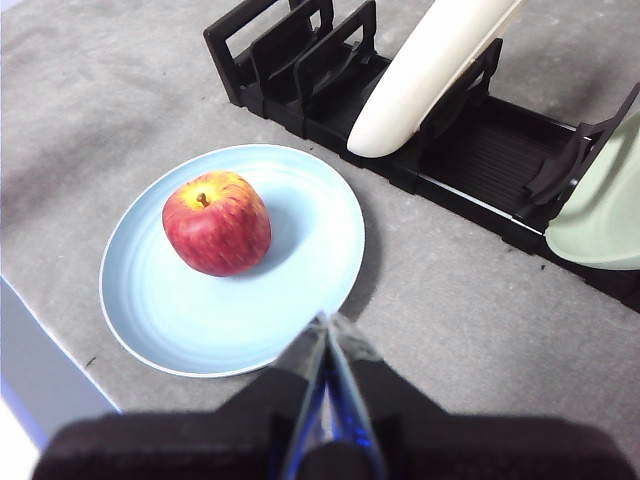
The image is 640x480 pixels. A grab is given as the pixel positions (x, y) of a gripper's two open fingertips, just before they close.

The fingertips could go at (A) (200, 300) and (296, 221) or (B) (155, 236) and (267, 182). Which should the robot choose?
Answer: B

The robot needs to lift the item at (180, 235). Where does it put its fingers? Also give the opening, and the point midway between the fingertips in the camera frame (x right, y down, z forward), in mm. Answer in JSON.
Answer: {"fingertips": [[162, 259], [276, 196]], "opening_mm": 90, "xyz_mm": [-76, -8, 319]}

